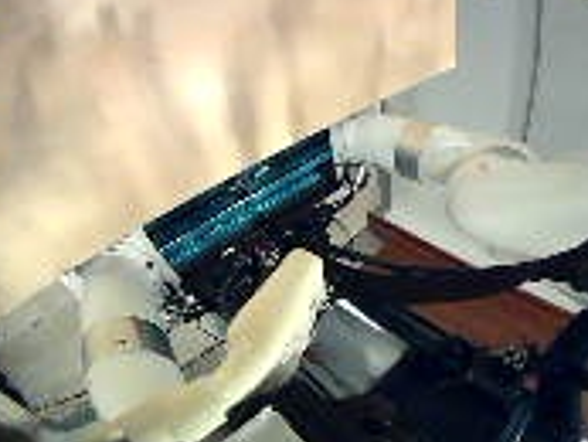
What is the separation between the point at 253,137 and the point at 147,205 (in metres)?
0.14

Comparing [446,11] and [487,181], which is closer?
[487,181]

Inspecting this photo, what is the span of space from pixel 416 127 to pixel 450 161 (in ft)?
0.29

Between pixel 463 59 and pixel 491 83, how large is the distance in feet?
0.52

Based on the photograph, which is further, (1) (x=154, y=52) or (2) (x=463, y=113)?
(2) (x=463, y=113)

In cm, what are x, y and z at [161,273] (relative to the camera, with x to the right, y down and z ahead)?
(-19.0, 8.2, 36.2)

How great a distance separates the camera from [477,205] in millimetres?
220

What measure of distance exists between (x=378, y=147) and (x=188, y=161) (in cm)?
27.9

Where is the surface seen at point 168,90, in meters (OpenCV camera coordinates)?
(-0.131, -0.121, 0.224)

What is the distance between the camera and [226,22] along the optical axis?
0.702ft

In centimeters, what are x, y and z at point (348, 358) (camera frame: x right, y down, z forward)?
(12.9, 37.3, 65.7)

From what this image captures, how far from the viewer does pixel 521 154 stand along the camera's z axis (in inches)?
8.67

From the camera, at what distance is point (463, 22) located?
673mm

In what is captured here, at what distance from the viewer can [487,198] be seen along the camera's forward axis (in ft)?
0.69

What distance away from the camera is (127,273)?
0.29m

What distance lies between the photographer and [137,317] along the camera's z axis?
0.795 feet

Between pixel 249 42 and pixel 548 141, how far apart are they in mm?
1198

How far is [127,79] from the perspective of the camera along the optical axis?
0.20 m

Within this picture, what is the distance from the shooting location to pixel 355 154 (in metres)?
0.43

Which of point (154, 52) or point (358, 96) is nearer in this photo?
point (154, 52)

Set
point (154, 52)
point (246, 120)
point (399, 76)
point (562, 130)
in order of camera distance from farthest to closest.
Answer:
1. point (562, 130)
2. point (399, 76)
3. point (246, 120)
4. point (154, 52)

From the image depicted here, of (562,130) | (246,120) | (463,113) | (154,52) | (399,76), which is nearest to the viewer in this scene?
(154,52)

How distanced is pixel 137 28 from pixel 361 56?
30.8cm
